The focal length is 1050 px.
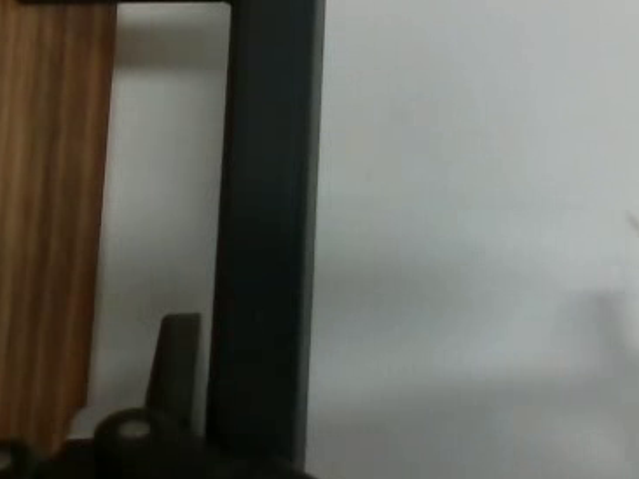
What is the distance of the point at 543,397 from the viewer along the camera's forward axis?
0.701 feet

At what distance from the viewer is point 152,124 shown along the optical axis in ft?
0.777

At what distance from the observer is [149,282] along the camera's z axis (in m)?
0.230

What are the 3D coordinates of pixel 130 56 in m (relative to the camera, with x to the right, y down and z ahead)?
(-0.044, -0.042, 0.240)

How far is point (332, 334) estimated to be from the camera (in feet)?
0.730

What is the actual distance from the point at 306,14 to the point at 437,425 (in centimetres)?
9.2

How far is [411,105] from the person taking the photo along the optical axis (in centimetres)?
22.8

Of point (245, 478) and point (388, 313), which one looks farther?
point (388, 313)

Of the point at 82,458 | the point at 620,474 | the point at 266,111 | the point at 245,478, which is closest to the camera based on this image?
the point at 245,478

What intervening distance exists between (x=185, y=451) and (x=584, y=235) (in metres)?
0.118

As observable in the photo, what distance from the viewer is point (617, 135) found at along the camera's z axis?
219 millimetres

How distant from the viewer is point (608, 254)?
216 mm

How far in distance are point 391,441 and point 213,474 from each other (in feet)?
0.335

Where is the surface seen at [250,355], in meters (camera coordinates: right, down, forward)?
(-0.010, 0.018, 0.160)

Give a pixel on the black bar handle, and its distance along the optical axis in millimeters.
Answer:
[271,121], 165 millimeters

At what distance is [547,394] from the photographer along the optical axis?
214 mm

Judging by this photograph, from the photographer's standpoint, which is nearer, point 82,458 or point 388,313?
point 82,458
